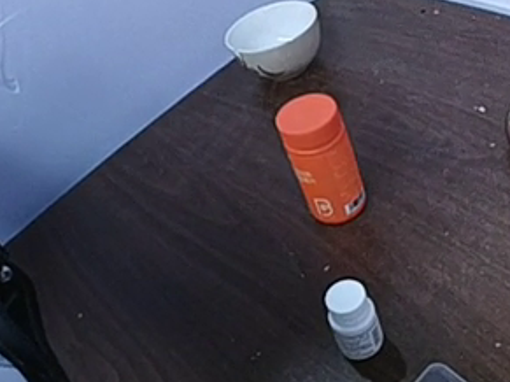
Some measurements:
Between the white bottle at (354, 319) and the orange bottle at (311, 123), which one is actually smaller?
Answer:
The white bottle
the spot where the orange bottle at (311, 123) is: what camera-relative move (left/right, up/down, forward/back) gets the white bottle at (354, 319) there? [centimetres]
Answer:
1.5 cm to the left, 14.7 cm up, 5.5 cm forward
